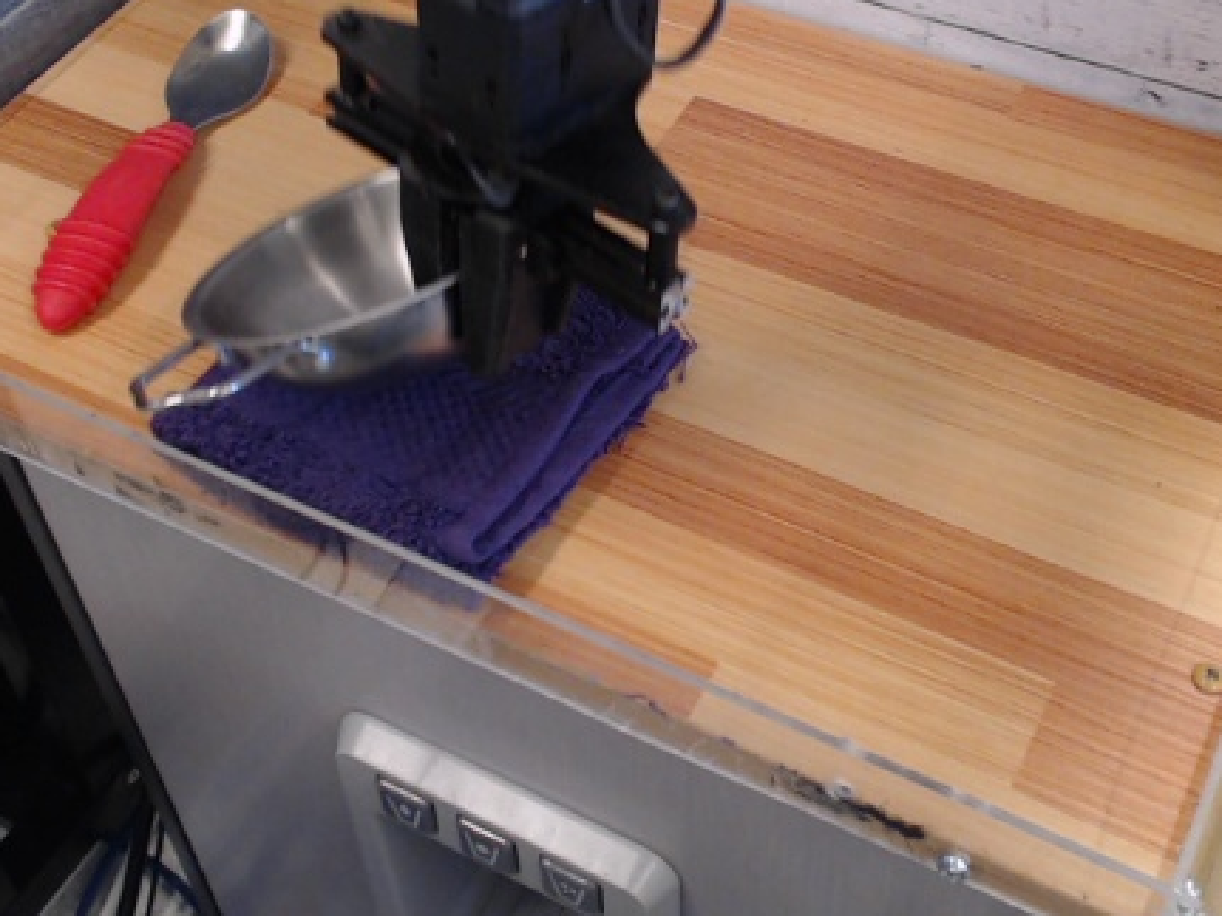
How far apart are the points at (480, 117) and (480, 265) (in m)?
0.036
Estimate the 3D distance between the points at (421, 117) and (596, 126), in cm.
4.2
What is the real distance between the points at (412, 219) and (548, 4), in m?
0.067
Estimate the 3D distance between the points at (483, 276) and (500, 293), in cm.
0.5
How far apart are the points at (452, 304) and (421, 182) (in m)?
0.038
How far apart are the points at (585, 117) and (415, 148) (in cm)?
3.9
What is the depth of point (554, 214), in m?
0.362
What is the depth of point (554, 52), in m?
0.343
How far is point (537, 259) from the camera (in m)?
0.366
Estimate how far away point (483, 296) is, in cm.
37.3
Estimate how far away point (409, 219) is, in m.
0.378
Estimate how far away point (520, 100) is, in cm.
34.2
